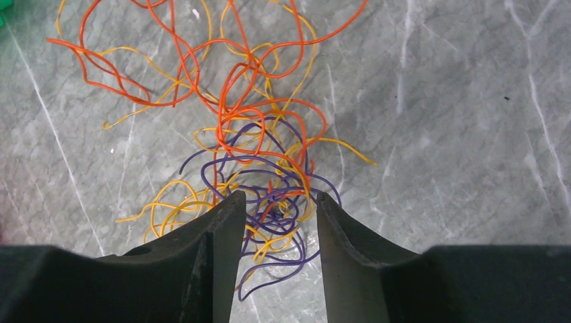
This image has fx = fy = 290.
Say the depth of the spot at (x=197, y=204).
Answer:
23.5 cm
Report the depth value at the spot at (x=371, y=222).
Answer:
21.3 cm
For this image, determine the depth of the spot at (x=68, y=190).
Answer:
25.5 cm
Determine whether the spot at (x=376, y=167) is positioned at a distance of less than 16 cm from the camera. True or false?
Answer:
false
